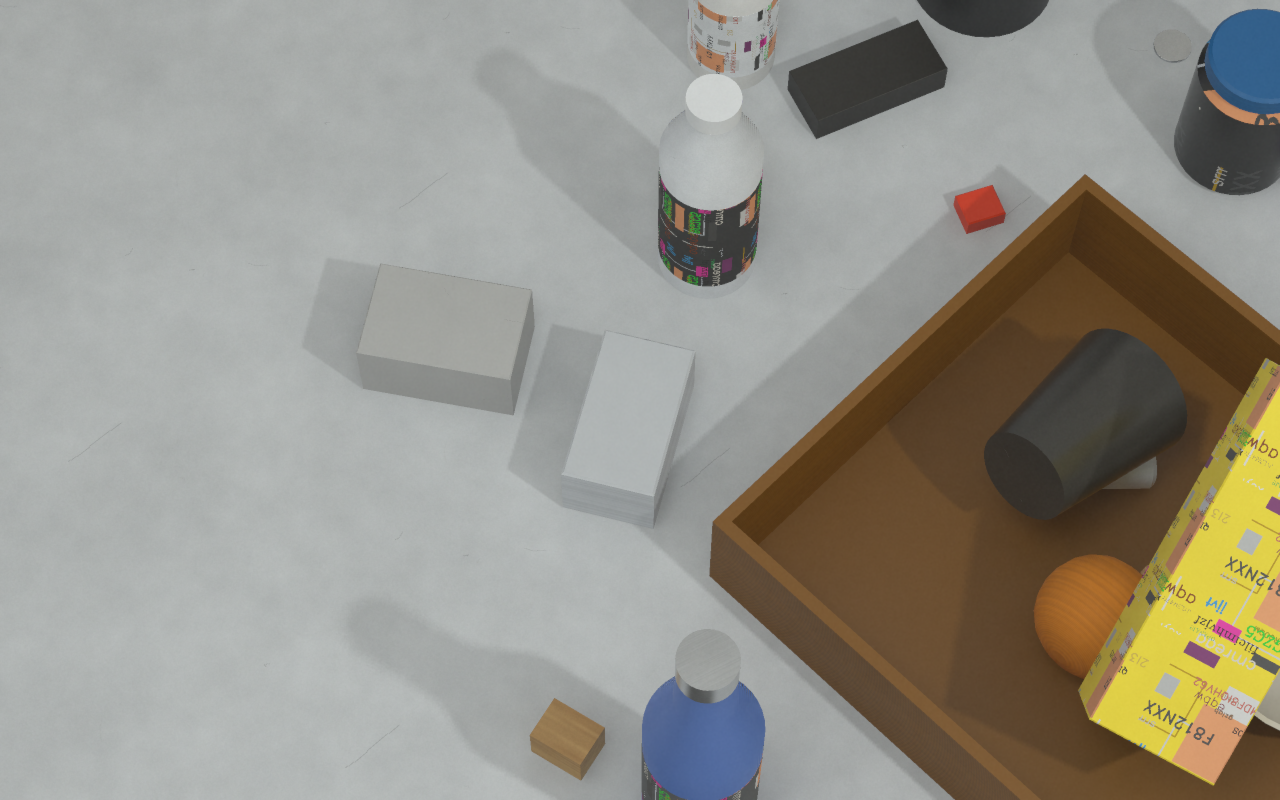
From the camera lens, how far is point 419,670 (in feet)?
4.95

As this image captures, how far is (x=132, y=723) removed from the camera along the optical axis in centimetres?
149.6

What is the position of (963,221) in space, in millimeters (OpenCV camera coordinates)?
(189, -104, 1626)

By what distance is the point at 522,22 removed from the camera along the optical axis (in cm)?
169.4

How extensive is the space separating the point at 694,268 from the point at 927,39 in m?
0.22

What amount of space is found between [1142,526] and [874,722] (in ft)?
0.63

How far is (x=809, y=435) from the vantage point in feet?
4.88

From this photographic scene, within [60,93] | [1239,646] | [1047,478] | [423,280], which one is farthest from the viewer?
[60,93]

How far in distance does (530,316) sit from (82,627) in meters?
0.30

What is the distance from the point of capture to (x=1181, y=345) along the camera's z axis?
159.4cm

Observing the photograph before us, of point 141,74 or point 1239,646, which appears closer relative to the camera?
point 1239,646

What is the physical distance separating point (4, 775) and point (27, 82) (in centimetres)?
43.7

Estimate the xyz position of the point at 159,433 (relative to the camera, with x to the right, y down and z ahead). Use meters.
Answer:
(-0.272, 0.019, 1.572)

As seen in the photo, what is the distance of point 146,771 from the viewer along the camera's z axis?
148.4 cm

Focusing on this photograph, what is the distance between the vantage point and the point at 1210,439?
1.57 m

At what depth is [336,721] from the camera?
4.910 feet

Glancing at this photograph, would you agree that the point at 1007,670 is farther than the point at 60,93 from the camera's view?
No
